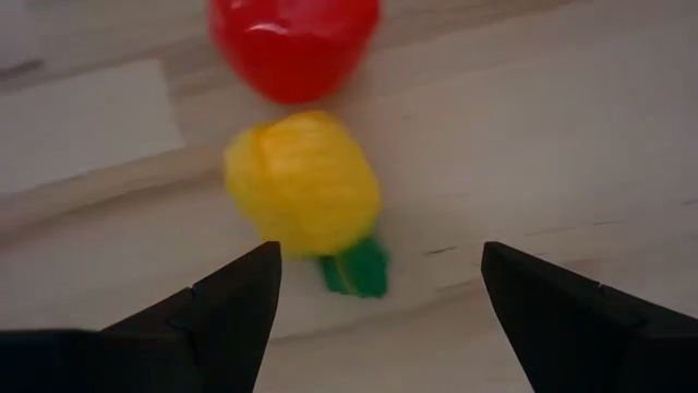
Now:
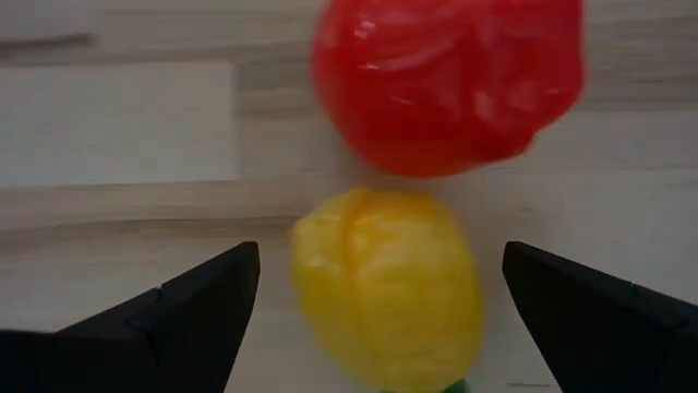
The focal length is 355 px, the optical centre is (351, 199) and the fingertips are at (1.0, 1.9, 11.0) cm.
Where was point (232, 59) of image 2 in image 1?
[156, 55]
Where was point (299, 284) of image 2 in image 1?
[236, 189]
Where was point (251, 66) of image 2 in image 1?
[172, 58]
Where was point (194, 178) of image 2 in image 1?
[149, 151]
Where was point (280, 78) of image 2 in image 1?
[197, 62]
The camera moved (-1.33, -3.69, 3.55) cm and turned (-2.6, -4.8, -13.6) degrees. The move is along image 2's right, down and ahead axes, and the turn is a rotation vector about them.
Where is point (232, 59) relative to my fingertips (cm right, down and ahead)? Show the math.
Same point in image 1: (156, 55)
Lens distortion: small
With the camera's turn undone = (156, 55) rotated by (2.6, 4.8, 13.6) degrees = (229, 4)
Shift in y = 4 - 59 = -55 px
Pixels from centre = 4 - 199 = -195 px
Depth = (focal length · move down - pixels from centre · move ahead) / shift = (355 · (-3.69) - (-195) · 3.55) / (-55) = (-1309.95 - (-692.25)) / (-55) = -617.7 / (-55) = 11.2 cm
Right of the camera = (x - centre x) · depth / focal length = (232 - 351) · 11.2 / 355 = -3.8 cm
Down from the camera = (y - centre y) · depth / focal length = (59 - 199) · 11.2 / 355 = -4.4 cm
From the fingertips = (right, down, depth) - fingertips = (-3.8, -4.4, 11.2) - (1.0, 1.9, 11.0) = (-4.8, -6.3, 0.2) cm
Would the fingertips close on that exact spot? no
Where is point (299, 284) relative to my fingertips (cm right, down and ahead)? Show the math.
Same point in image 1: (236, 189)
Lens distortion: small
With the camera's turn undone = (236, 189) rotated by (2.6, 4.8, 13.6) degrees = (275, 151)
Shift in y = 151 - 284 = -133 px
Pixels from centre = 151 - 199 = -48 px
Depth = (focal length · move down - pixels from centre · move ahead) / shift = (355 · (-3.69) - (-48) · 3.55) / (-133) = (-1309.95 - (-170.4)) / (-133) = -1139.55 / (-133) = 8.6 cm
Right of the camera = (x - centre x) · depth / focal length = (299 - 351) · 8.6 / 355 = -1.3 cm
Down from the camera = (y - centre y) · depth / focal length = (284 - 199) · 8.6 / 355 = 2.1 cm
From the fingertips = (right, down, depth) - fingertips = (-1.3, 2.1, 8.6) - (1.0, 1.9, 11.0) = (-2.3, 0.2, -2.4) cm
Would the fingertips close on that exact spot? maybe
